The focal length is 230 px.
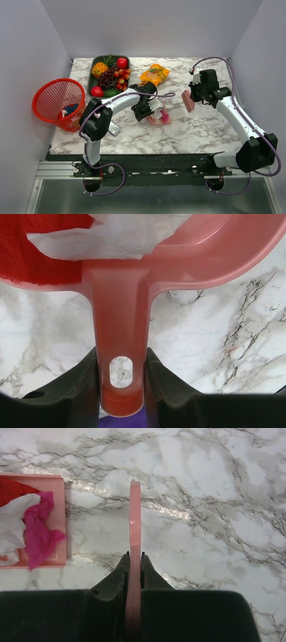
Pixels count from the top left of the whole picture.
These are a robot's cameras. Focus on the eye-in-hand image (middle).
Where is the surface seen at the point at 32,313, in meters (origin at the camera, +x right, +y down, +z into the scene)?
(-0.082, -0.006, 0.163)

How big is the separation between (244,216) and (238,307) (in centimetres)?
7.9

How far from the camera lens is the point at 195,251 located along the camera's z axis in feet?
0.383

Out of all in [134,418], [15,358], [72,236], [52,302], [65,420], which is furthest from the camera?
[134,418]

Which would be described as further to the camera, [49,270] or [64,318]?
[64,318]

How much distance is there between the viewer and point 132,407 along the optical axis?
5.00 inches

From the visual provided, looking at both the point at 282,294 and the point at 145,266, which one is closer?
the point at 145,266

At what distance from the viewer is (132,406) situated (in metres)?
0.127

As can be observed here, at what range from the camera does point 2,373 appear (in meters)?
0.207

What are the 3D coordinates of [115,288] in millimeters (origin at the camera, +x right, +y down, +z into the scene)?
(-12, -14, 99)

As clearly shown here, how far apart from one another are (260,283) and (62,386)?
145 millimetres

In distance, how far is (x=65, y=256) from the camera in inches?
3.40

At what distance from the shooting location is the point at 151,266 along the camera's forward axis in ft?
0.347

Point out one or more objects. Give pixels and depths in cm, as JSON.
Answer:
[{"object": "dustpan handle", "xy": [120, 315], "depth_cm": 10.4}]

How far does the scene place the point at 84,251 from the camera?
0.283 ft

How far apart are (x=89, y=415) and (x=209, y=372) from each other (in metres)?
0.160

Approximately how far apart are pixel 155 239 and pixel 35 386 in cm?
20.2

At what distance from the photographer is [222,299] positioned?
0.548ft
